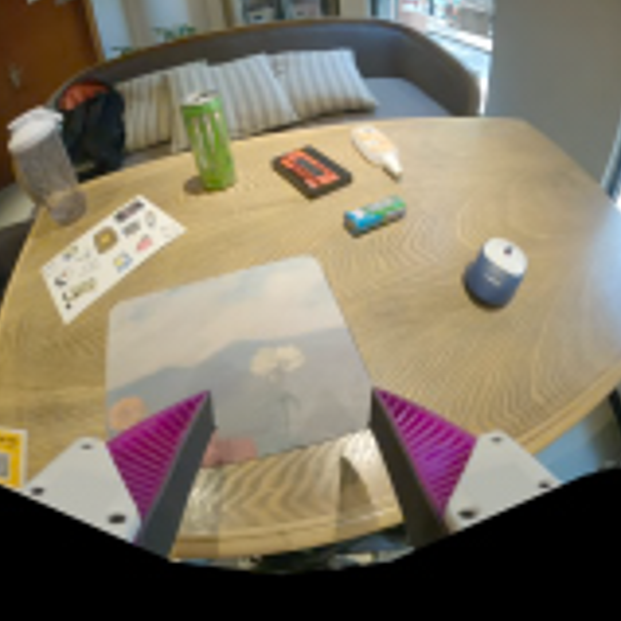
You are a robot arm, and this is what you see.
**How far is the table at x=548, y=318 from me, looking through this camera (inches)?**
13.2 inches

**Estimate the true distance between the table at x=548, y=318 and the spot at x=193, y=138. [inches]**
20.7 inches

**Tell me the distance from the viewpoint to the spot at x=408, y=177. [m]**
0.496 metres

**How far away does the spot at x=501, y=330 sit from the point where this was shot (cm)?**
33.4 centimetres

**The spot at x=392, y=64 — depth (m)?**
1.230 metres

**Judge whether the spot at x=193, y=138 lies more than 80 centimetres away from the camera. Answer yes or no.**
no

